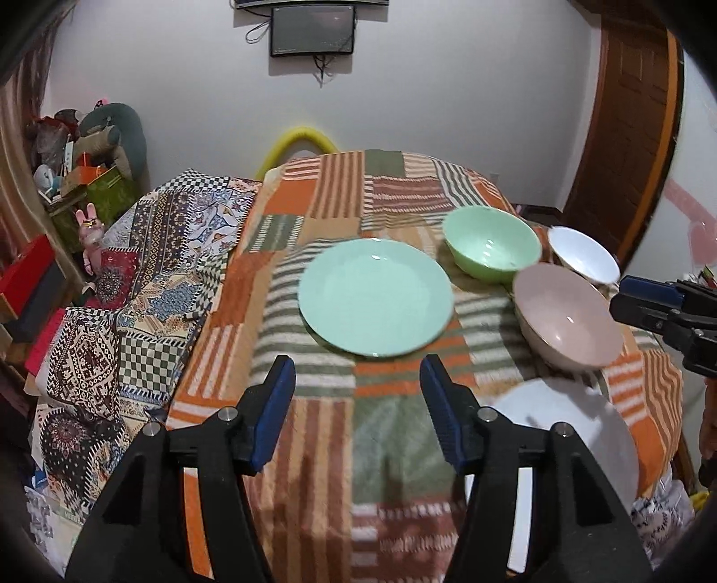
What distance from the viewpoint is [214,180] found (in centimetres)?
72.8

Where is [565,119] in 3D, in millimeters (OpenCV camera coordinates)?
(1579, -1302, 1352)

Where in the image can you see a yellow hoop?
(298, 141)

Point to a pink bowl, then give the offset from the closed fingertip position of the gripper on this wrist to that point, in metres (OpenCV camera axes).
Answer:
[567,315], offset (0.268, -0.002, 0.149)

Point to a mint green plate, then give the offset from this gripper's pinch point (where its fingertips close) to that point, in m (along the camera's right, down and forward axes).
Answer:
[375,297], offset (0.020, -0.025, 0.206)

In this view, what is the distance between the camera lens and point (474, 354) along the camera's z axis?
263 mm

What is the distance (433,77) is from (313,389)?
5.262ft

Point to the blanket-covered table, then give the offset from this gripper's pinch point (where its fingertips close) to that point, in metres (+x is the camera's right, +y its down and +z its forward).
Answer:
(314,449), offset (-0.040, 0.105, 0.080)

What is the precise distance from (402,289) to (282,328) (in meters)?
0.154

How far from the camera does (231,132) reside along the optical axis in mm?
1157

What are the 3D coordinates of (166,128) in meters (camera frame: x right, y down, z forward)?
(-1.030, -0.864, 1.007)

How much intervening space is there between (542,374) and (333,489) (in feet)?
0.781

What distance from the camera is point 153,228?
61.1 centimetres

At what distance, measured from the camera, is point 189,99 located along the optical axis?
0.952 metres

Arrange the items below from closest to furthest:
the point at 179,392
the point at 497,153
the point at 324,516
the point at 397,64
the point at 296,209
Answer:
the point at 324,516 → the point at 179,392 → the point at 296,209 → the point at 397,64 → the point at 497,153

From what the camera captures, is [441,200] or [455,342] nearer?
[455,342]

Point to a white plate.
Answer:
(581, 429)

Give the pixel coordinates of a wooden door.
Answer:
[628,135]

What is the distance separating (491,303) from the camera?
31.0 cm

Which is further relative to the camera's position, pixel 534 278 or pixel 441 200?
pixel 441 200

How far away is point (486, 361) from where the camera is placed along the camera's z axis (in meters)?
0.255

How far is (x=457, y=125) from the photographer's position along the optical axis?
4.482 ft

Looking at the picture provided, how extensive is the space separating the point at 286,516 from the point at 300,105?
59.73 inches
